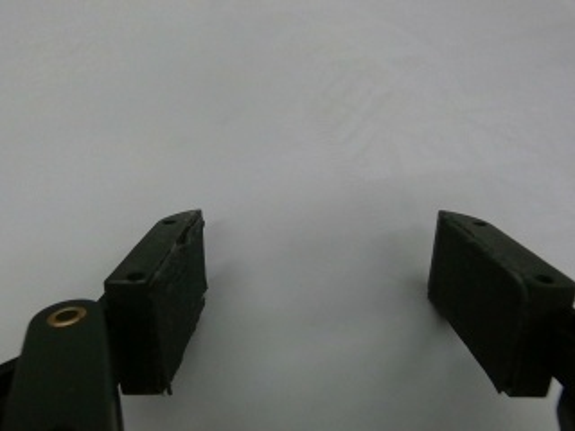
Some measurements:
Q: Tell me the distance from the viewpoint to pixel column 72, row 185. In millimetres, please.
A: roughly 131 millimetres
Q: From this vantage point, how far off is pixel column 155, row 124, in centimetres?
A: roughly 14.4 centimetres
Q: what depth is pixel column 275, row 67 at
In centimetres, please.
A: roughly 15.9 centimetres
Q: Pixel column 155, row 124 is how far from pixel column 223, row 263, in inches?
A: roughly 2.5 inches
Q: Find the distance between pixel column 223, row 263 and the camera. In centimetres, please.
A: roughly 11.6 centimetres
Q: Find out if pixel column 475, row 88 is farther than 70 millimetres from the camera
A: yes
